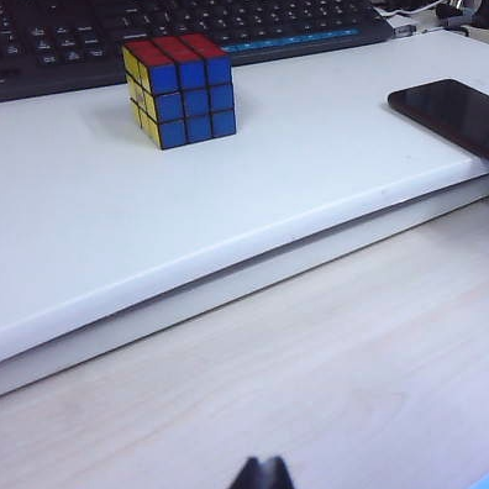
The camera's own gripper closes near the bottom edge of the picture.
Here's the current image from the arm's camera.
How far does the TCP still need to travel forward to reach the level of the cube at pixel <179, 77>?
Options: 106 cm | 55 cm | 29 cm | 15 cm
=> 29 cm
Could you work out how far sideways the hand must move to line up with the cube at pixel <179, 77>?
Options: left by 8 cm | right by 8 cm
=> left by 8 cm
